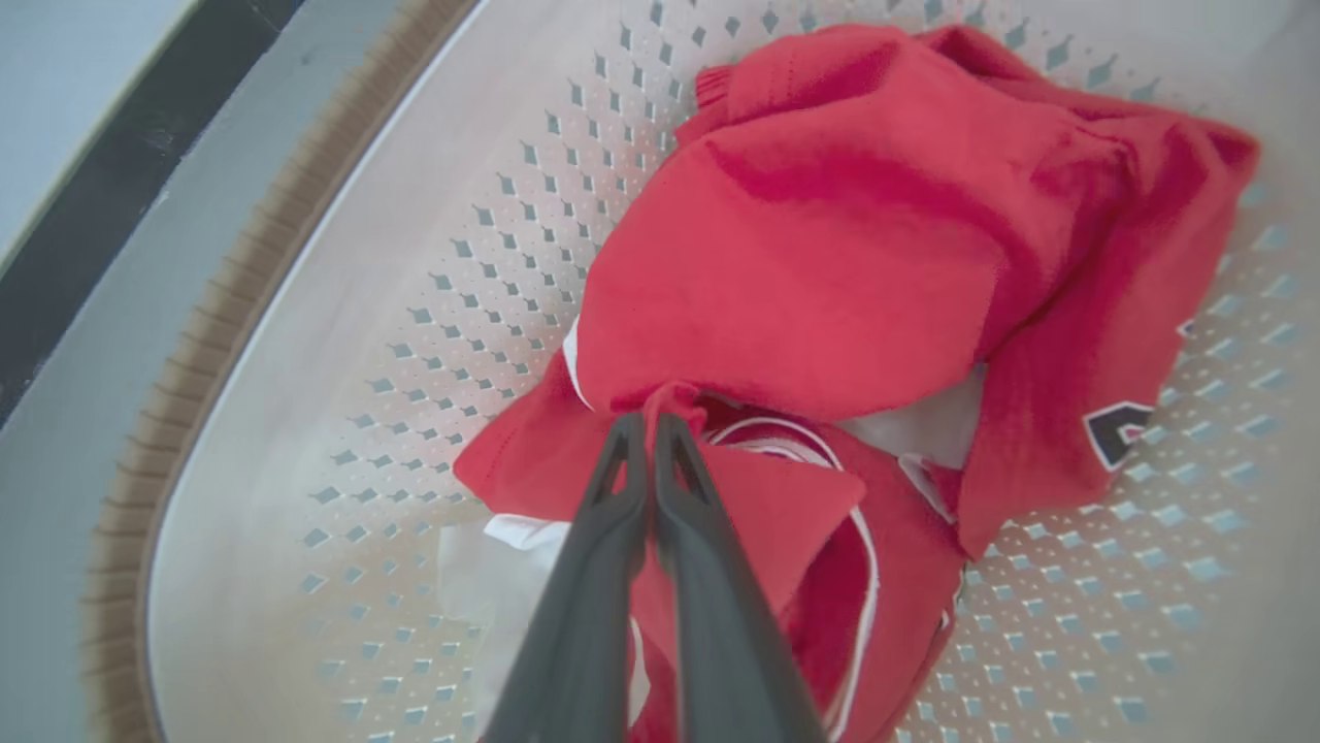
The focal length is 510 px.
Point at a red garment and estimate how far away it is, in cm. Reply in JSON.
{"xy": [914, 215], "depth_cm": 13.8}
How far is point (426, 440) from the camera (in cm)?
17.6
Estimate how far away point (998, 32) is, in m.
0.14
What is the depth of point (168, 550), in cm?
10.7
